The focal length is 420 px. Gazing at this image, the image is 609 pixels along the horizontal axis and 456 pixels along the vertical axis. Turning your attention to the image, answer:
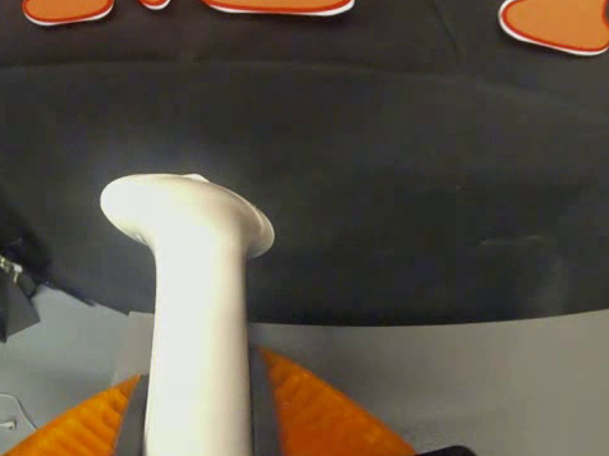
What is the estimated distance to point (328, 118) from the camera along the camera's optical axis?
0.500 m

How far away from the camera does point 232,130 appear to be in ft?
1.745

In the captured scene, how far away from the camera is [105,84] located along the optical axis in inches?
18.96

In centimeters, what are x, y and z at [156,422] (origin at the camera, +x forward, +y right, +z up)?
(9.7, -3.6, -6.2)

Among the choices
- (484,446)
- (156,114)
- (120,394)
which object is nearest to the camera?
(120,394)

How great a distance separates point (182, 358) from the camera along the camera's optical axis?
11.5 cm

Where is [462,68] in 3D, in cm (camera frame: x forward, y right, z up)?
(42.7, 19.3, 20.2)

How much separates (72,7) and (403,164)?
18.92 inches

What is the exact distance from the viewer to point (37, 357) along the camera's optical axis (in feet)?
3.253

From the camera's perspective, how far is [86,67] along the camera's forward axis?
455mm

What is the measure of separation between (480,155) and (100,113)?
53.8cm

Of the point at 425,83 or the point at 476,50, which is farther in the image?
the point at 425,83

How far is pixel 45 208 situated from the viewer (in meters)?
0.771

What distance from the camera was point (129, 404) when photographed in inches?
4.11

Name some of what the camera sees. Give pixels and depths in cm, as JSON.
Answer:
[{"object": "black cloth wall", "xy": [394, 159], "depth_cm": 54.6}]

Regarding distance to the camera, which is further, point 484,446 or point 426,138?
point 426,138

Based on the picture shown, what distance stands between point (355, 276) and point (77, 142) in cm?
57.0

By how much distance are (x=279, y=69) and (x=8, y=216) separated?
2.655 ft
